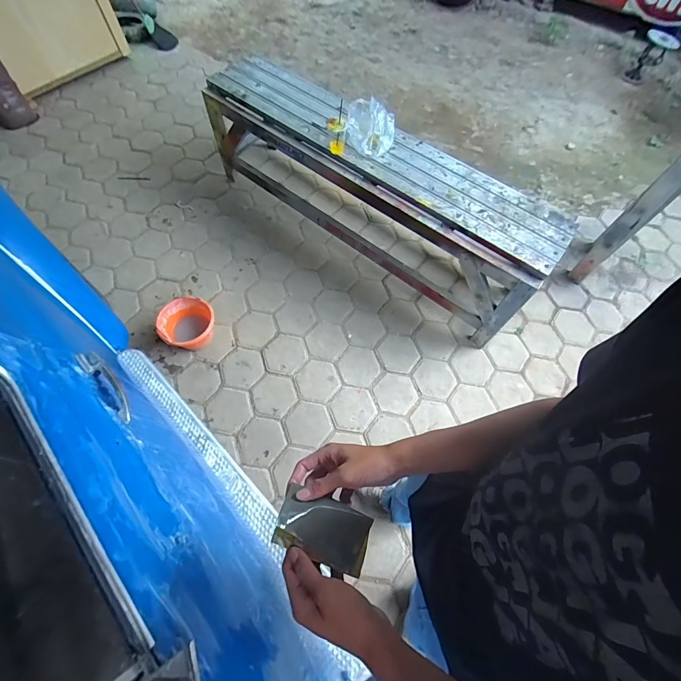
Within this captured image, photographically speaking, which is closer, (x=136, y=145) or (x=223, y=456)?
(x=223, y=456)

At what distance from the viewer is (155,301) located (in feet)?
5.62

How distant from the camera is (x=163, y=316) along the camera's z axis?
1.52 m

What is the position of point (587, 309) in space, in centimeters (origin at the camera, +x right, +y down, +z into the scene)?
(122.4, -15.4, 170.9)

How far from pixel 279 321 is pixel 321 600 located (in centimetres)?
142.4

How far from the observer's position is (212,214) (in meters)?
1.93

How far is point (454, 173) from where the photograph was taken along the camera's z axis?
55.31 inches

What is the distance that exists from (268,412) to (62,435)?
3.187ft

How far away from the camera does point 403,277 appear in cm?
169.3

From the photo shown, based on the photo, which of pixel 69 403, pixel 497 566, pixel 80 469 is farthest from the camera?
pixel 69 403

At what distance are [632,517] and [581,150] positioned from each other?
2658 mm

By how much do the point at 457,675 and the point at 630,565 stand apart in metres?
0.36

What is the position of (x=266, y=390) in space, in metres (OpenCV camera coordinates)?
(-0.330, 0.223, 1.536)

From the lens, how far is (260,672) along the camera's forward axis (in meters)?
0.53

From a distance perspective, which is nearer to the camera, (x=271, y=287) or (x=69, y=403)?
(x=69, y=403)

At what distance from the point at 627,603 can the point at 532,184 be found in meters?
2.36

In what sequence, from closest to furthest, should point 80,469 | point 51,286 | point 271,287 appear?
1. point 80,469
2. point 51,286
3. point 271,287

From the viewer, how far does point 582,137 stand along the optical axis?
216.7 cm

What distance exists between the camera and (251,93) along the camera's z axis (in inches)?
62.29

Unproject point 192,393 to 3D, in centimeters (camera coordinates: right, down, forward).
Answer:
(-65.0, 23.3, 150.8)

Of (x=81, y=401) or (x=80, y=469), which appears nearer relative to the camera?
(x=80, y=469)

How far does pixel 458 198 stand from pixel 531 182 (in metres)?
1.05

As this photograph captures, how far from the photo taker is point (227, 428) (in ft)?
4.76
